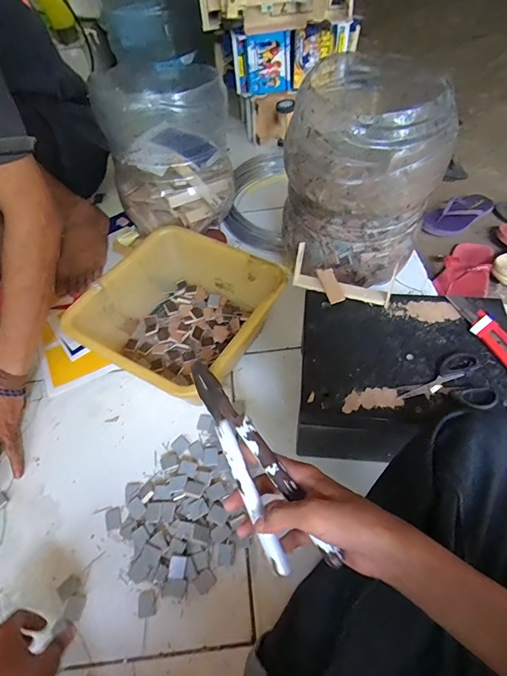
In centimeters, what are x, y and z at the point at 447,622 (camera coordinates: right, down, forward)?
(15.2, 22.3, 31.5)

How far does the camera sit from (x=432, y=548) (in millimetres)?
314

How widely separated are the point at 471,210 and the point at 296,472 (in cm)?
93.7

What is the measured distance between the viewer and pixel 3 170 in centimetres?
51.6

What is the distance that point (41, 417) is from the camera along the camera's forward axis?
642 millimetres

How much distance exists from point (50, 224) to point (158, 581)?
492mm

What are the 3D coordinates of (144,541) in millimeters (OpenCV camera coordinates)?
(-141, 264, 523)

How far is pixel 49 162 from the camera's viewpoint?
68.6 cm

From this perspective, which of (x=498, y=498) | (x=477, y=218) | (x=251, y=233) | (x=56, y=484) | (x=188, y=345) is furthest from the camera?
(x=477, y=218)

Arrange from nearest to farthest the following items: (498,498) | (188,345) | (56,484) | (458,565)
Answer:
1. (458,565)
2. (498,498)
3. (56,484)
4. (188,345)

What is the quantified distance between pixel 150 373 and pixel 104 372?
18.9 centimetres

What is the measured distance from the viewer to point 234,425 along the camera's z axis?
0.393m

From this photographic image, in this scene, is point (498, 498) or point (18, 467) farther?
point (18, 467)

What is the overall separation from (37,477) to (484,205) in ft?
3.822

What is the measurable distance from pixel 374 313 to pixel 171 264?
0.387 meters

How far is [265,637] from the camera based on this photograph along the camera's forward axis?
0.414 metres

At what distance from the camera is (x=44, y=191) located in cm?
56.0

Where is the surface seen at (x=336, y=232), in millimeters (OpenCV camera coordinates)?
(128, -163, 623)

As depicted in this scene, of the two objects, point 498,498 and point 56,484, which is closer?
point 498,498

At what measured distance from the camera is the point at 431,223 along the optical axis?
1.005 meters

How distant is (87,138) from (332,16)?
0.602 metres

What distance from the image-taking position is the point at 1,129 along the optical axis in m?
0.489
